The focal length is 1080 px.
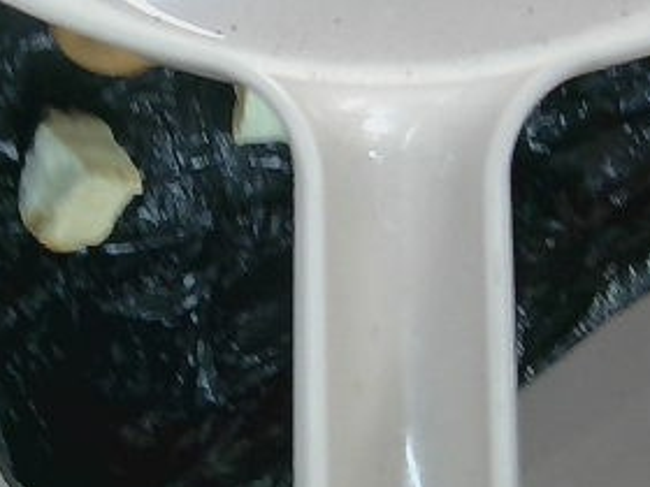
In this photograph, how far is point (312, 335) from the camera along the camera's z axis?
0.144m

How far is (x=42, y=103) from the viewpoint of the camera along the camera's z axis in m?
0.383

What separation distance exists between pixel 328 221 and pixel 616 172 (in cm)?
27.3

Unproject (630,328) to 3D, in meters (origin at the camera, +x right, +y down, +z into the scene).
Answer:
(0.164, 0.046, 0.579)

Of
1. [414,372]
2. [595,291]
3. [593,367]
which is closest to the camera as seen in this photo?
[414,372]

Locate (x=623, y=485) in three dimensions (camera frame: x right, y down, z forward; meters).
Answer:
(0.167, 0.136, 0.601)

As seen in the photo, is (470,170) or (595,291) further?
(595,291)

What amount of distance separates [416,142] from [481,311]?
2.6 centimetres

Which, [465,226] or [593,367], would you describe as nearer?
[465,226]

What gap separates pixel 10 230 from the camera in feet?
1.271

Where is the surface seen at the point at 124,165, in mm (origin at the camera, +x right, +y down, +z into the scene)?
(-71, -27, 384)

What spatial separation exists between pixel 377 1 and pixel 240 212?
22.1 centimetres

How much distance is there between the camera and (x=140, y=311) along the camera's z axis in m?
0.412

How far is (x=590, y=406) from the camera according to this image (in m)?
0.584

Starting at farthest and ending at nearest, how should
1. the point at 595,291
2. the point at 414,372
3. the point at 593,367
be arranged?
the point at 593,367
the point at 595,291
the point at 414,372

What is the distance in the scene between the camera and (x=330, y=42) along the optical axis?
203 millimetres

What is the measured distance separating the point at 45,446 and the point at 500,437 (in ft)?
0.981

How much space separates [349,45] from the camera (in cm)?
20.3

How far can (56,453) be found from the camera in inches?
15.99

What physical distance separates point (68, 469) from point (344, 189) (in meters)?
0.292

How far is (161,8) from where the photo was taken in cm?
20.1

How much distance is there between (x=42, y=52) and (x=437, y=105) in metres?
0.256
